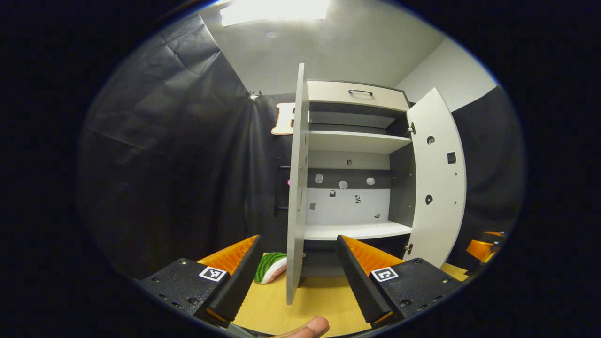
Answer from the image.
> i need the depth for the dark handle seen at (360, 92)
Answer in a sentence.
I'd estimate 546 mm.
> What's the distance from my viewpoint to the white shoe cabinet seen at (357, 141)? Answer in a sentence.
It's about 612 mm away.
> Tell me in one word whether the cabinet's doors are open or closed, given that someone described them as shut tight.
Open
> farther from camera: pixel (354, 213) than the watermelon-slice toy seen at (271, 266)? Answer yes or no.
Yes.
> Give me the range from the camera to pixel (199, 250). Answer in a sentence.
The depth is 472 mm.
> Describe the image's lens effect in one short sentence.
The view is strongly curved by a fisheye lens, with black corners around it.
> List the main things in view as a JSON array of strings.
["white cabinet with open doors", "gripper jaws with orange parts", "green, white and red item on the floor", "black curtain-like covering", "ceiling light", "fingertip", "wood-coloured floor"]
